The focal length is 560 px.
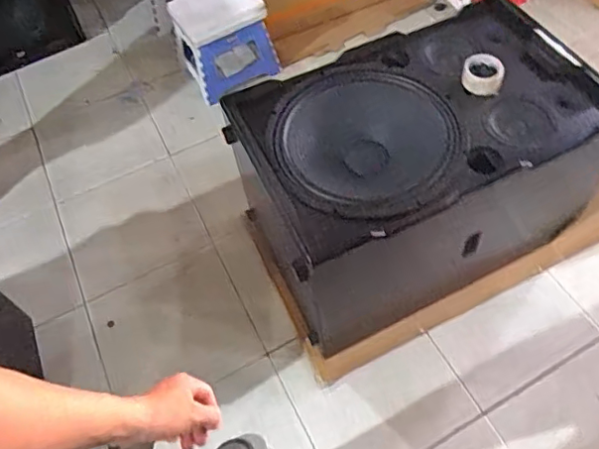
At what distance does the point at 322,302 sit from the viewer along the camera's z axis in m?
1.55

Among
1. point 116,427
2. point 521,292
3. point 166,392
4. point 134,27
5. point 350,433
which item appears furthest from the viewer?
point 134,27

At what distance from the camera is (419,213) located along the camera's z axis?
45.71 inches

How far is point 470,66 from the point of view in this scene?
4.365 feet

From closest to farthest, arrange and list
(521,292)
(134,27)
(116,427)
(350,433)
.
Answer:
(116,427) < (350,433) < (521,292) < (134,27)

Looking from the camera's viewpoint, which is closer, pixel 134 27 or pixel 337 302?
pixel 337 302

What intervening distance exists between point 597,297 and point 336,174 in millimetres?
855

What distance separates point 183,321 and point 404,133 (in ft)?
2.68

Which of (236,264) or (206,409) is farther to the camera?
(236,264)

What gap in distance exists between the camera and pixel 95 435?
1.949 ft

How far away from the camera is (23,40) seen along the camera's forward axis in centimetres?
216.7

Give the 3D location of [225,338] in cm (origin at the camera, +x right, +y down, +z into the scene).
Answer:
(-20.0, 30.7, 159.5)

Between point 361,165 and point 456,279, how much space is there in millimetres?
496

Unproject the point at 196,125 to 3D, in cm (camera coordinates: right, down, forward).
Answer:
(-37.1, -36.2, 203.7)

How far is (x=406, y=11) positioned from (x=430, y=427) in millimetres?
1651

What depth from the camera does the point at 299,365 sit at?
4.961ft

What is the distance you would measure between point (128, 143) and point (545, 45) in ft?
4.45

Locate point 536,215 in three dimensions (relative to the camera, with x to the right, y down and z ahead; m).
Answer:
(0.655, -0.026, 1.540)

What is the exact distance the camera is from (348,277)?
1.54 meters

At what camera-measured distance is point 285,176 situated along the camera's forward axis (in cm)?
123.9

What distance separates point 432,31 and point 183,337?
1.07m

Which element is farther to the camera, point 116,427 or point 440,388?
point 440,388

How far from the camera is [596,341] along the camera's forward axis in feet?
4.93
